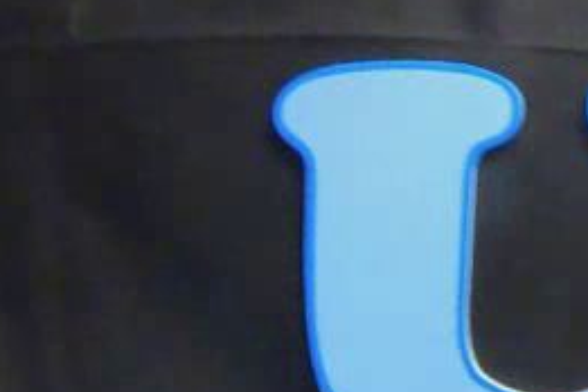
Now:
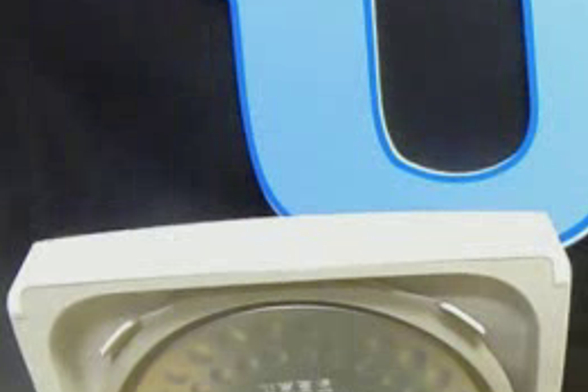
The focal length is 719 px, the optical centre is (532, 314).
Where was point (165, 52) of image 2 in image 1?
[220, 202]
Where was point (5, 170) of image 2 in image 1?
[16, 285]
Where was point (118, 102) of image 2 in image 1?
[159, 246]
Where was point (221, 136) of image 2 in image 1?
[276, 311]
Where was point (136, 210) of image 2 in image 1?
[167, 367]
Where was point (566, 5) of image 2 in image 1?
out of view
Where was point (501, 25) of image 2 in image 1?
out of view
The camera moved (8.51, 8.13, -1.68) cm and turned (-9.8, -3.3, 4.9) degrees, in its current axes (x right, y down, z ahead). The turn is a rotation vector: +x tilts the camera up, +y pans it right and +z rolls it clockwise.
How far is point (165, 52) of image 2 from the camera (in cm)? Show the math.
Same point in image 1: (220, 202)
Lens distortion: too large to triangulate
Estimated depth ≈ 48.1 cm
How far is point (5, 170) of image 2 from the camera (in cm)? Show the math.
Same point in image 1: (16, 285)
Lens distortion: too large to triangulate
Estimated depth ≈ 54.8 cm
